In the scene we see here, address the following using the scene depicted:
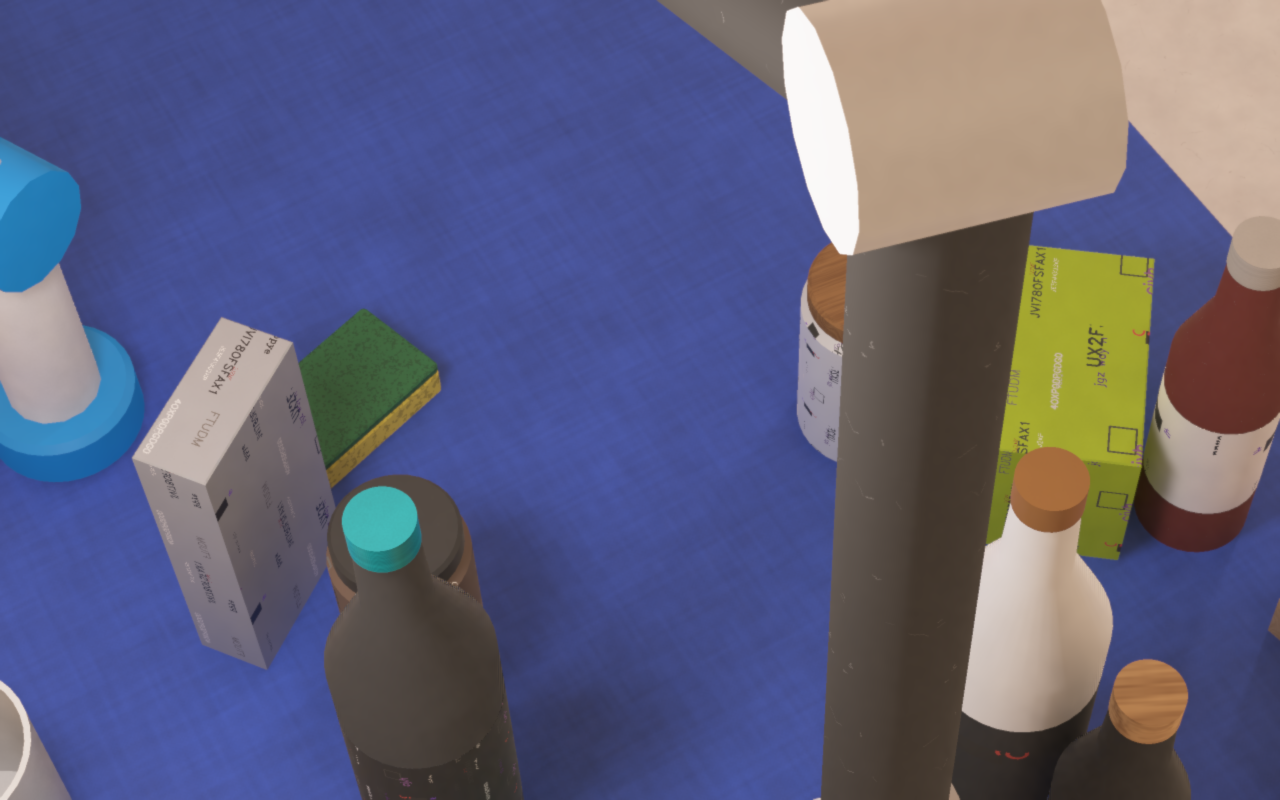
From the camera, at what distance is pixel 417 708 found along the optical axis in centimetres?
107.7

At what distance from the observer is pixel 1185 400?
123.2 cm

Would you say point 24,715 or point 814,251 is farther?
point 814,251

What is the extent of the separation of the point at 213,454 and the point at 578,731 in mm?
249

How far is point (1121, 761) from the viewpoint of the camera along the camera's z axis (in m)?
1.059

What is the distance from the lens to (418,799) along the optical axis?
114.1cm

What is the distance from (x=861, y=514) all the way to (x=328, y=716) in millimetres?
537

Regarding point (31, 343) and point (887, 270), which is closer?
point (887, 270)

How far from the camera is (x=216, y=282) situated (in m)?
1.449

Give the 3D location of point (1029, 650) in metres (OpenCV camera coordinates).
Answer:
(0.164, 0.106, 1.071)

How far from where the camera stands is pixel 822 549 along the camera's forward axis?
1.340 metres

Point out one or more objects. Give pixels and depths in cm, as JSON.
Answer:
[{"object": "bottle", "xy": [416, 669], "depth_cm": 106.6}, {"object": "sponge", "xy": [363, 389], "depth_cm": 137.5}]

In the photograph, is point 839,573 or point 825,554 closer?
point 839,573

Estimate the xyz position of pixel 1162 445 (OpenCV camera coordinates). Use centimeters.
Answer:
(26.3, 2.3, 127.7)

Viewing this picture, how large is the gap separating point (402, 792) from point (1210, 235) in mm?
595

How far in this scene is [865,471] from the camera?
806mm

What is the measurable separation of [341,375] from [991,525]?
0.359 m

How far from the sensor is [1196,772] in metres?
1.264
